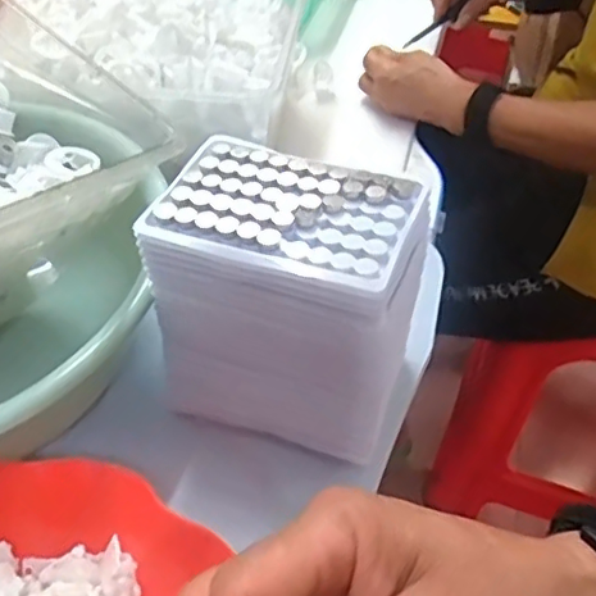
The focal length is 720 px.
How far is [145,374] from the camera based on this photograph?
0.454m

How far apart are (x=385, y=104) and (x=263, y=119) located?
248 mm

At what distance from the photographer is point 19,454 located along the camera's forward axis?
43.0cm

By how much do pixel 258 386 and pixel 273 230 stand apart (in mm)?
97

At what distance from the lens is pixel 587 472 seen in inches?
52.89

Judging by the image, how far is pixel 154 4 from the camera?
0.634m

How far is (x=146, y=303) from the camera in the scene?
0.384 m

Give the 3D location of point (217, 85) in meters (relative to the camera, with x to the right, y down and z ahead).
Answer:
(-0.061, -0.162, 0.548)

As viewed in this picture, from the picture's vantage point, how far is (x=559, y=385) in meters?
1.320

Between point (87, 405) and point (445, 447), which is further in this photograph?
point (445, 447)

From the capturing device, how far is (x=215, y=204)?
14.52 inches

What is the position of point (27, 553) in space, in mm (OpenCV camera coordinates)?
(-133, 125, 354)

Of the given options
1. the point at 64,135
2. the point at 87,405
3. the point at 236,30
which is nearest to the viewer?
the point at 87,405

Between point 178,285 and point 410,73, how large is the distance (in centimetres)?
46.0

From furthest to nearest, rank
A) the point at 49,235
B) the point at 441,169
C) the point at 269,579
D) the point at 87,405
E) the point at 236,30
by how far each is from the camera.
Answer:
1. the point at 441,169
2. the point at 236,30
3. the point at 87,405
4. the point at 49,235
5. the point at 269,579

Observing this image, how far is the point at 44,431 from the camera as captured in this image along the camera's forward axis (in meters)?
0.435

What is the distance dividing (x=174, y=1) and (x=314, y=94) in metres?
0.213

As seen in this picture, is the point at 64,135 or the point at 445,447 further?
the point at 445,447

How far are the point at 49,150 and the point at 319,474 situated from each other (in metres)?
0.266

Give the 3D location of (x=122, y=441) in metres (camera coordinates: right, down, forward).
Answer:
(-0.106, 0.087, 0.436)

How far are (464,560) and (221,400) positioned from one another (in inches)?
8.96

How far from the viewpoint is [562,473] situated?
1360 mm

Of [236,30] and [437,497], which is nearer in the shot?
[236,30]
